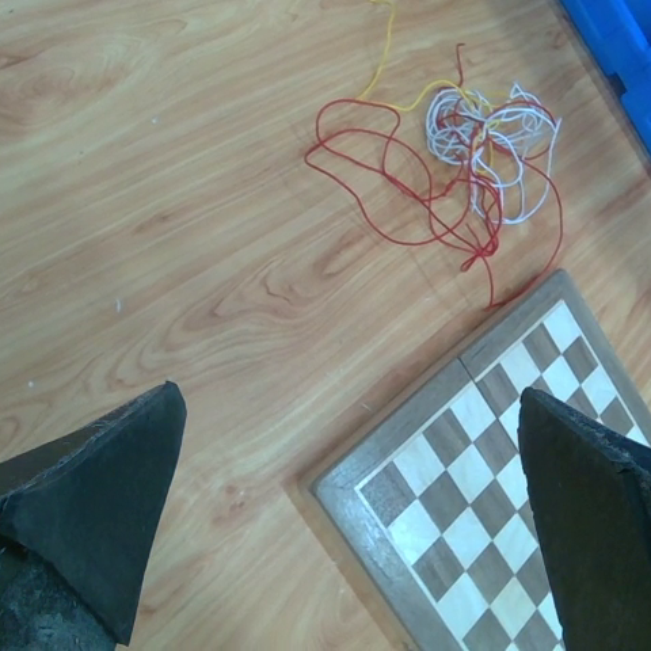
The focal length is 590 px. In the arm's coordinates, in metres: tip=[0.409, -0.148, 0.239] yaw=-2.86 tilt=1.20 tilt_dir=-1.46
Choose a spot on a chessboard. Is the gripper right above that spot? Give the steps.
Chessboard: pixel (421, 494)
Spot straight below the gripper: (190, 450)
Offset right in the picture ≈ 0.147 m
Offset up in the picture ≈ -0.024 m
Picture right, in the arm's axes = (cos(yaw), sin(yaw)) = (cos(-2.86), sin(-2.86)) = (-0.961, -0.278)
Picture up, in the arm's axes = (-sin(yaw), cos(yaw)) = (0.278, -0.961)
Move = offset right × picture right + offset up × picture up = 0.147 × (-0.961, -0.278) + (-0.024) × (0.278, -0.961) = (-0.148, -0.018) m
Goal = tip + move = (0.409, -0.148) + (-0.148, -0.018) = (0.261, -0.166) m
Distance to move = √((-0.148)² + (-0.018)²) = 0.149 m
Lined up (within 0.02 m)? 0.149 ≥ 0.02, so no
